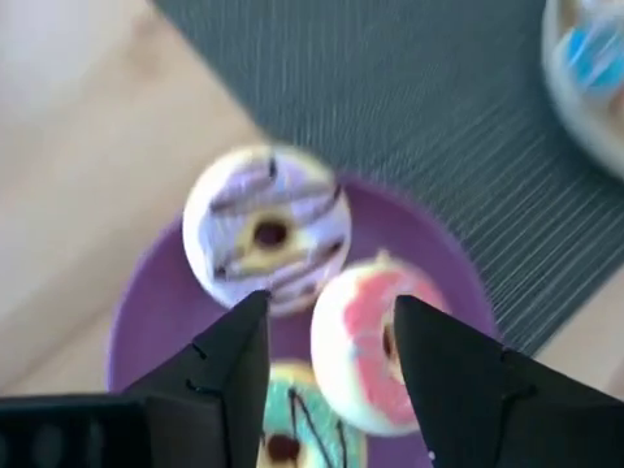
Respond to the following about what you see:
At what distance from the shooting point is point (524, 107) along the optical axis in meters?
0.28

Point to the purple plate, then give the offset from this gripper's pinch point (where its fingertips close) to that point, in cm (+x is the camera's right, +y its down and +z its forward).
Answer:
[155,326], offset (-8.4, 2.6, 9.5)

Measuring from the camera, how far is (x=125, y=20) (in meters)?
0.25

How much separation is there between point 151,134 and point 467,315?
21.1 cm

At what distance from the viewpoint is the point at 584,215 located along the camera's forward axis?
0.921 feet

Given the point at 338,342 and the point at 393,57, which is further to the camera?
the point at 393,57

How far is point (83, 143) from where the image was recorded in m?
0.23

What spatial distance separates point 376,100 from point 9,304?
240 mm

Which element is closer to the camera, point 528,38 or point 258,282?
point 258,282

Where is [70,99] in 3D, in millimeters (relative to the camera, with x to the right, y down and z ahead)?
(-138, -77, 236)

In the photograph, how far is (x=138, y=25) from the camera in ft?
0.82

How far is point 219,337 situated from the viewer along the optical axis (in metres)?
0.08

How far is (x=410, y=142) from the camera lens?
267 mm

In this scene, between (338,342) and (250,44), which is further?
(250,44)

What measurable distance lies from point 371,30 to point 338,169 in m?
0.10

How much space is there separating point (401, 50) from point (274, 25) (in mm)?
83

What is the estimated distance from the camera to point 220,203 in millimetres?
190

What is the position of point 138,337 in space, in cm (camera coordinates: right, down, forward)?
(-8.5, 5.0, 20.1)
